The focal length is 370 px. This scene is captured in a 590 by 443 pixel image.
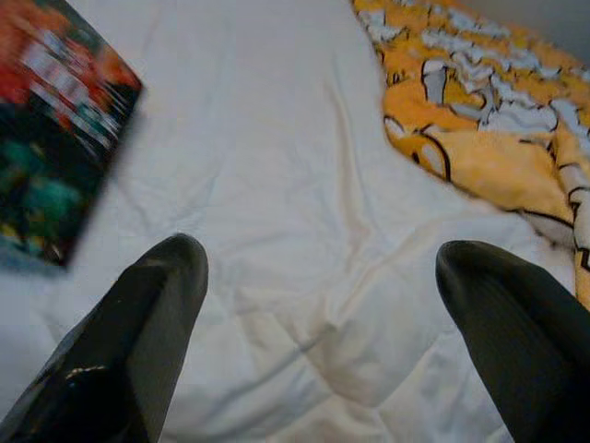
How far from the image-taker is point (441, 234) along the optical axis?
36.6 centimetres

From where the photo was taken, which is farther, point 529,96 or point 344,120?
point 529,96

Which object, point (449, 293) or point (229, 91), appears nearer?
point (449, 293)

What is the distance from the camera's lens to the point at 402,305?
30.1 centimetres

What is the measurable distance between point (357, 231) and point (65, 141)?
0.249 m

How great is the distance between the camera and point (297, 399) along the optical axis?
10.46 inches

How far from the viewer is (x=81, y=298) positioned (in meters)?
0.256

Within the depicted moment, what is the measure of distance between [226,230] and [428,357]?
19.0 cm

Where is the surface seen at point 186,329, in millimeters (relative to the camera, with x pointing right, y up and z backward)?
(-25, -25, -86)

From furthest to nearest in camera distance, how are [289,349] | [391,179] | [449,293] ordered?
[391,179] > [289,349] > [449,293]

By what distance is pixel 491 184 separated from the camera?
1.405ft

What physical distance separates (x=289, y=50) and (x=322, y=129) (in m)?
0.219

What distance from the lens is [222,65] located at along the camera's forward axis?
50.7cm

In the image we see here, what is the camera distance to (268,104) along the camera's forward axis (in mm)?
469

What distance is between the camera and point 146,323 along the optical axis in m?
0.062

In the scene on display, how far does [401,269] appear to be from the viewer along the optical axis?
32.3cm

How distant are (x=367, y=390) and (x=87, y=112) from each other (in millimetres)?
297

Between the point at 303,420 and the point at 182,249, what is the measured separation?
0.227 metres

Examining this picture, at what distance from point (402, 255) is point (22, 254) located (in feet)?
0.963

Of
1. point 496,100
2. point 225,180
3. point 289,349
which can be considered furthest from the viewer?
point 496,100

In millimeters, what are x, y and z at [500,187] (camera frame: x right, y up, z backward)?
(235, 35, -427)

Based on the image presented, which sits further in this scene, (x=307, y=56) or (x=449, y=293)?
(x=307, y=56)

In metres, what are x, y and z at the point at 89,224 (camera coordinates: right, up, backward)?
(-0.156, -0.005, -0.285)
